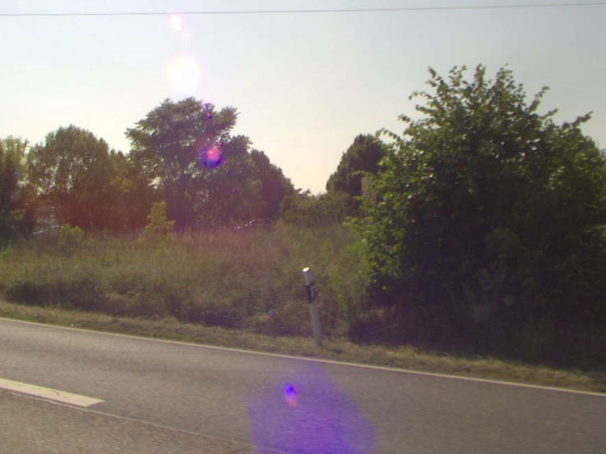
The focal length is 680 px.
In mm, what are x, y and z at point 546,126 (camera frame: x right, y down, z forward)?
(3876, -1559, 11309)

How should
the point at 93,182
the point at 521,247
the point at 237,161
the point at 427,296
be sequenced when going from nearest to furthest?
the point at 521,247 → the point at 427,296 → the point at 93,182 → the point at 237,161

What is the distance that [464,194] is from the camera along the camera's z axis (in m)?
10.4

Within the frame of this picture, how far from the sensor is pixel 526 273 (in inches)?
382

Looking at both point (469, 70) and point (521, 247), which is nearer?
point (521, 247)

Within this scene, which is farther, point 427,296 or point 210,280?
point 210,280

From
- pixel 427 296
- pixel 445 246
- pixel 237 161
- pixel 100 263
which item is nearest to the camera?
pixel 427 296

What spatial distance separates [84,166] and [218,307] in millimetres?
37356

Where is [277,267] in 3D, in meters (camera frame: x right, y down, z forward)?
(-0.52, 0.79, 13.70)

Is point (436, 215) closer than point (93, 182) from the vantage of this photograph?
Yes

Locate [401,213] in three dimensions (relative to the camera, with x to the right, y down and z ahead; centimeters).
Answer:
(150, -20, 1070)

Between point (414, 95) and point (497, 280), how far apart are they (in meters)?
3.17

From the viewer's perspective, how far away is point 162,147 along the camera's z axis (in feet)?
144

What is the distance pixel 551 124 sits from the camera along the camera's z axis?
12301 millimetres

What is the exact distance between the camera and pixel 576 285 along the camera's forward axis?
978 centimetres

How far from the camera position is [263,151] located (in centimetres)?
7926

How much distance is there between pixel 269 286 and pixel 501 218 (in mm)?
4332

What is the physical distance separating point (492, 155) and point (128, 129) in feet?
124

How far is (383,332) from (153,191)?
38.7 m

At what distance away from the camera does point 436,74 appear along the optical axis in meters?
11.7

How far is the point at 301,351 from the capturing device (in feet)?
29.3

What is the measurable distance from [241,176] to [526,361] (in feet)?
132

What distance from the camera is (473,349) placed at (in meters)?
10.0
